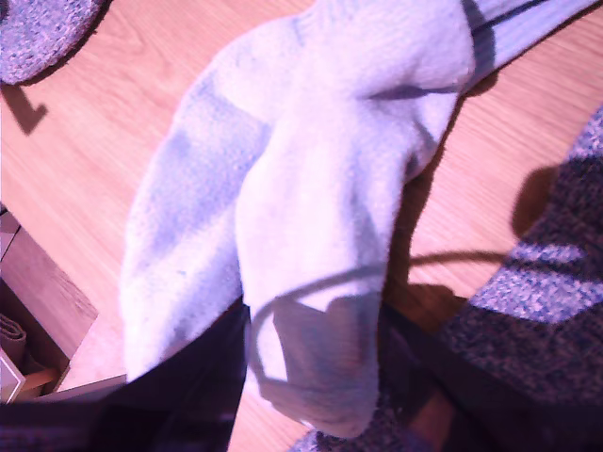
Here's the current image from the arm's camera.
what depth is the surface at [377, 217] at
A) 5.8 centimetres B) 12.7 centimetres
B) 12.7 centimetres
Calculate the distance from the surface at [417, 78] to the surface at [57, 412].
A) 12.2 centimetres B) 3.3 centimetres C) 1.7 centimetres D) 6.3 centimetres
A) 12.2 centimetres
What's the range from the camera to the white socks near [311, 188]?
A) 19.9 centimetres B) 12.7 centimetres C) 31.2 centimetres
B) 12.7 centimetres
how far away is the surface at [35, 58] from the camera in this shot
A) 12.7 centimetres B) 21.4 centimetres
B) 21.4 centimetres
